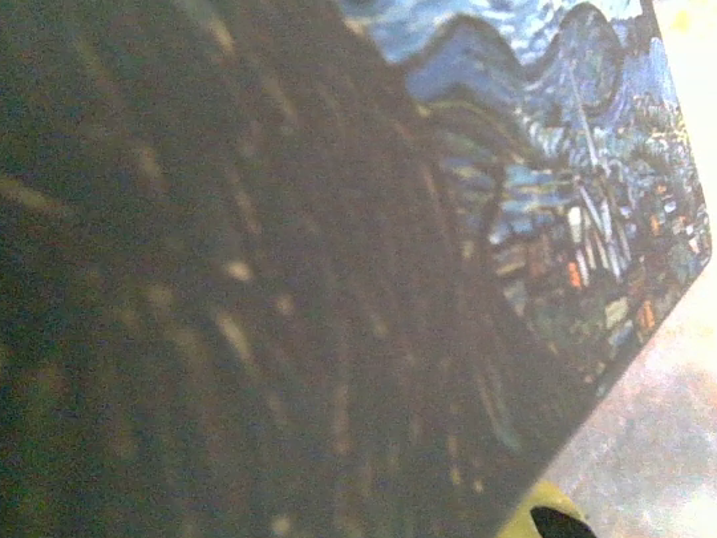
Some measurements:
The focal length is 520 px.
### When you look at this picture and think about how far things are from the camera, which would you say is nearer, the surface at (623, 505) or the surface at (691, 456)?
the surface at (623, 505)

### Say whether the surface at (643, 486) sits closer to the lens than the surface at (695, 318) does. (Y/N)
Y

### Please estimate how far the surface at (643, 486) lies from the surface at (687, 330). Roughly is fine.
7 inches

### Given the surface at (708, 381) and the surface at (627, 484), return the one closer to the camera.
the surface at (627, 484)

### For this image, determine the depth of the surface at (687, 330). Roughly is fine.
16 inches

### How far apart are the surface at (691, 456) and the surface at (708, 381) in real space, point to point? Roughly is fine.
4 inches

